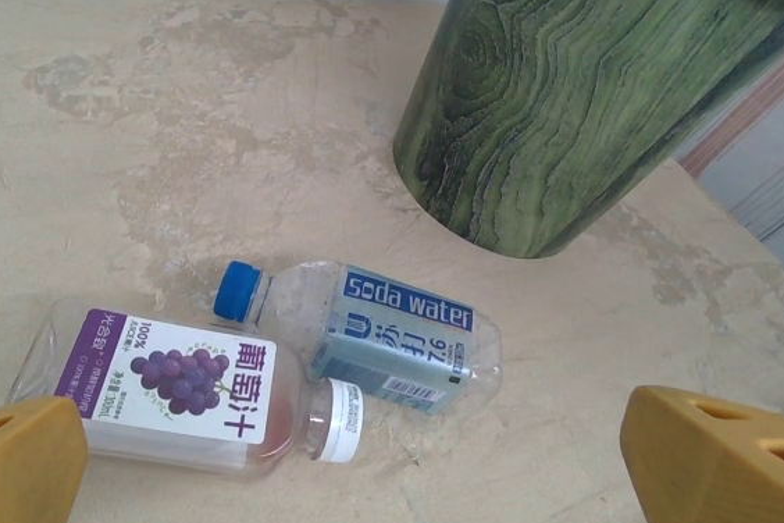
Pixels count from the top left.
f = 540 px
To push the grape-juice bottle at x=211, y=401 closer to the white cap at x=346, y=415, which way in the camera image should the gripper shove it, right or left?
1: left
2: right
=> 2
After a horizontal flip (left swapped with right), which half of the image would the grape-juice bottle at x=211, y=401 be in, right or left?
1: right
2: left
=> 1
